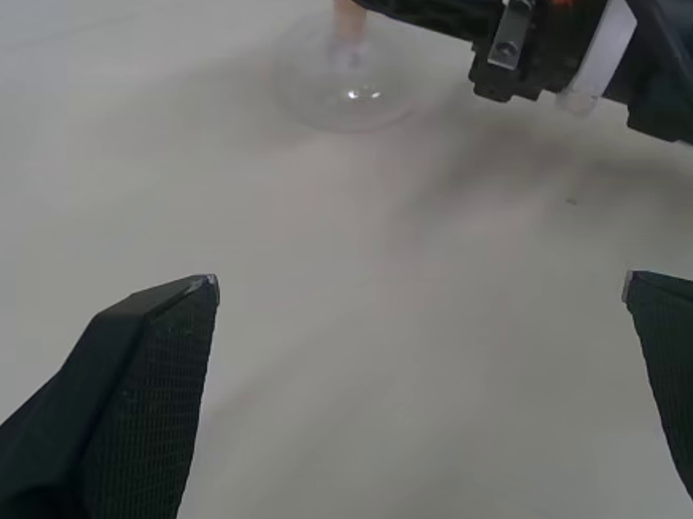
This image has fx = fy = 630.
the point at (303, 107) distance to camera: 0.274 m
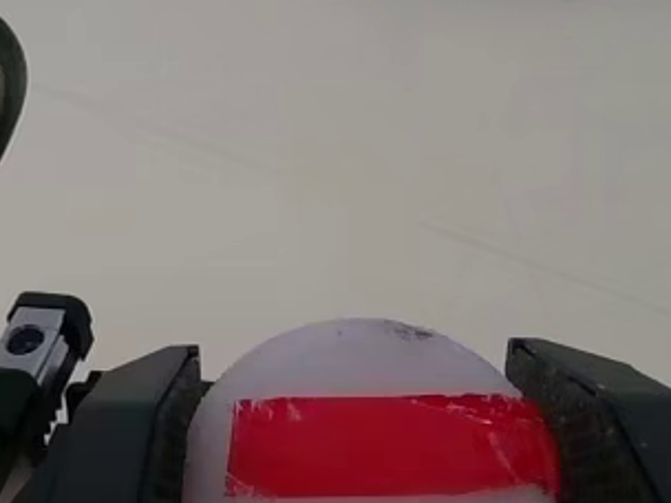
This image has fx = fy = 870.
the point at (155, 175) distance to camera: 0.417 m
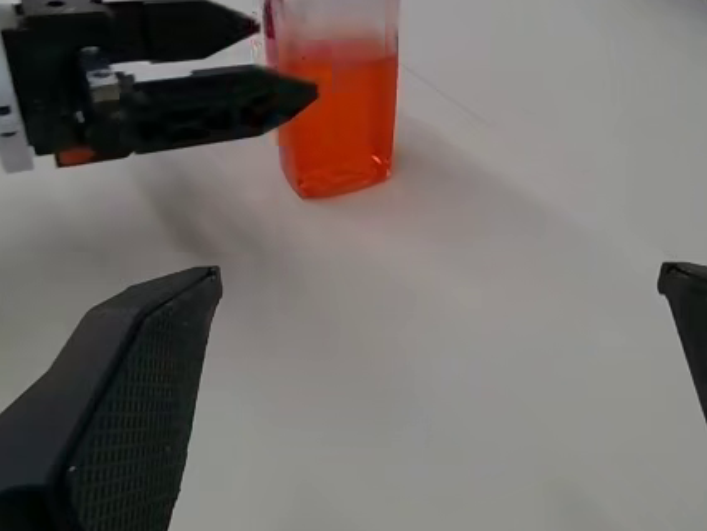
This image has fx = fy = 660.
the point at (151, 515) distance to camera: 0.075 m
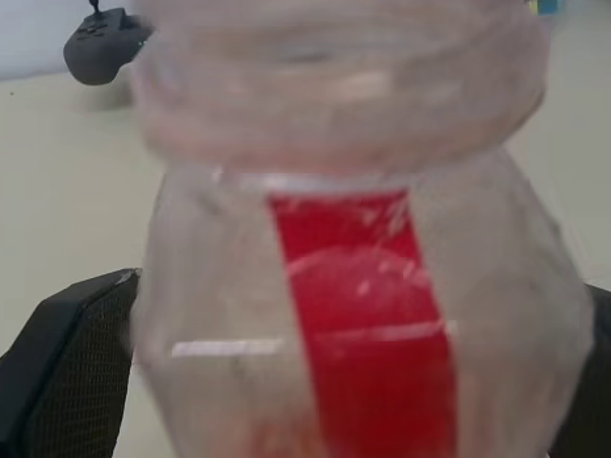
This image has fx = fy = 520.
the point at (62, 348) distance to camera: 0.065 m
